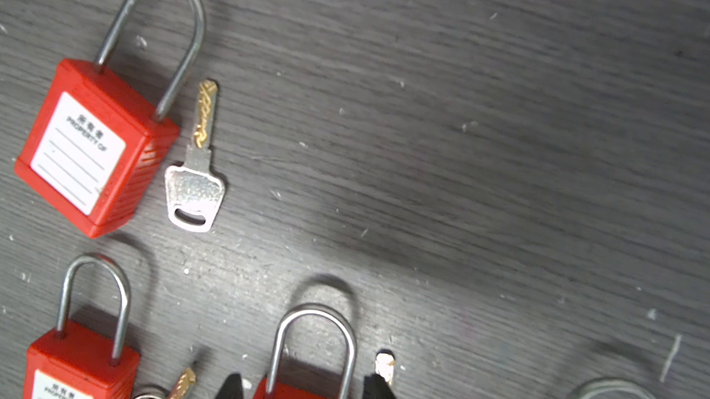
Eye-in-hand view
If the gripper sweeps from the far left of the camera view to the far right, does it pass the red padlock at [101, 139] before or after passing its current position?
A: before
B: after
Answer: A
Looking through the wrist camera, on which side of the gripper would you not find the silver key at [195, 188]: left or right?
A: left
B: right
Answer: B
